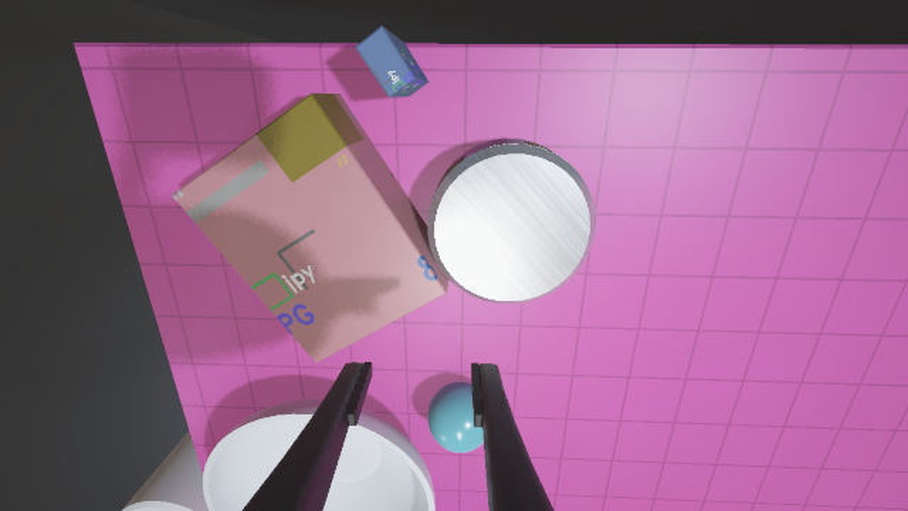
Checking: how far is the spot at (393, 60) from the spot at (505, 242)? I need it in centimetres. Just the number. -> 9.7
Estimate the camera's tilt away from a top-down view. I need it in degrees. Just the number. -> 22
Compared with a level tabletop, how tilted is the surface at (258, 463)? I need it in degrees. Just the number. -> 38
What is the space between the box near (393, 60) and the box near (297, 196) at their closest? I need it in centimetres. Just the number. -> 3.0
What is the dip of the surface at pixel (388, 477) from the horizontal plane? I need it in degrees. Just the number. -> 29
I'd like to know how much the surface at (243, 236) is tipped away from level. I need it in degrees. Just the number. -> 0
